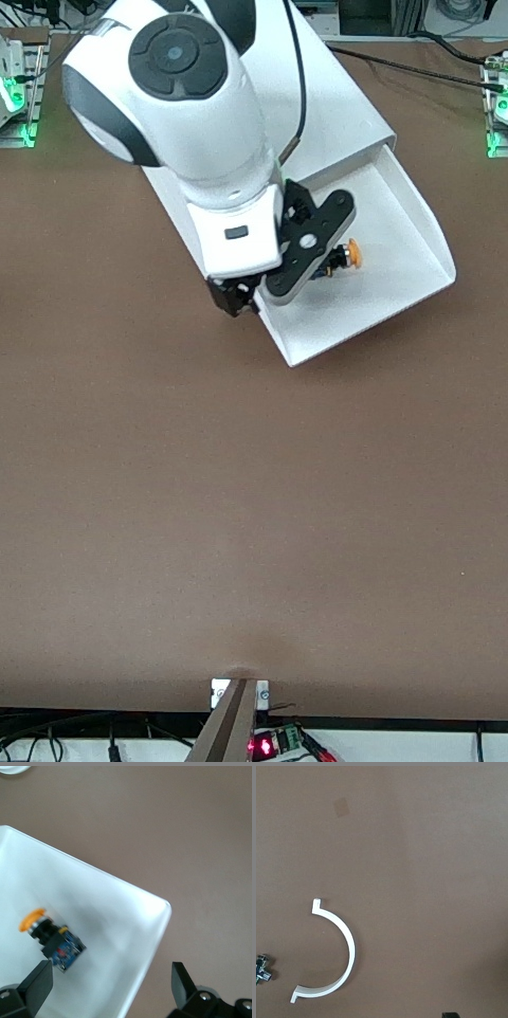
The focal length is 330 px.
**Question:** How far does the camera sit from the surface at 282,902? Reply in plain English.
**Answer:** In camera coordinates, the surface at 282,902 has a depth of 587 mm.

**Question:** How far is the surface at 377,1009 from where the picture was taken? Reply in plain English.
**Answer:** The camera sees the surface at 377,1009 at a depth of 596 mm.

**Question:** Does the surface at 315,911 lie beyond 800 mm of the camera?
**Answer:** no

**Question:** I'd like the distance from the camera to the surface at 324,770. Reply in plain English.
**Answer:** The camera is separated from the surface at 324,770 by 571 mm.

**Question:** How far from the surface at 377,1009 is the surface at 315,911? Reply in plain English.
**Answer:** Taking depth into account, the surface at 315,911 and the surface at 377,1009 are 214 mm apart.

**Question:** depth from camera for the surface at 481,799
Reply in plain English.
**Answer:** From the lens, the surface at 481,799 is about 570 mm away.

